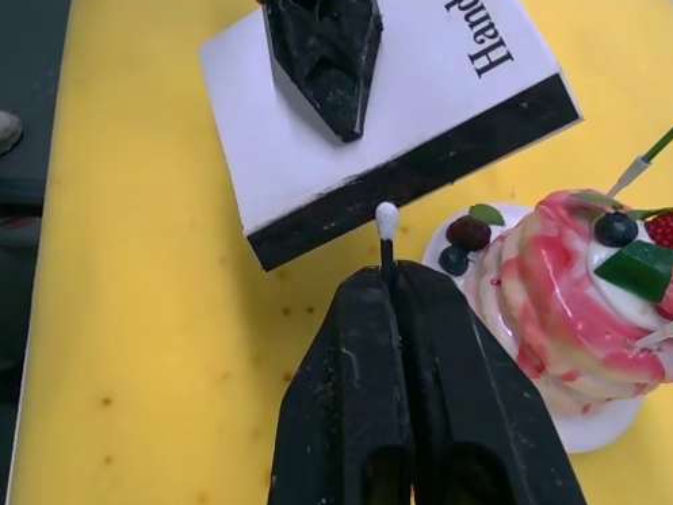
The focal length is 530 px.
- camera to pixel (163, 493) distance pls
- 181 millimetres
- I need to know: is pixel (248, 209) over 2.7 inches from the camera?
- Yes
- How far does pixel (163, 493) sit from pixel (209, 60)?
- 140 millimetres
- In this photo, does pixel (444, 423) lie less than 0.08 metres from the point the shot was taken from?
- Yes
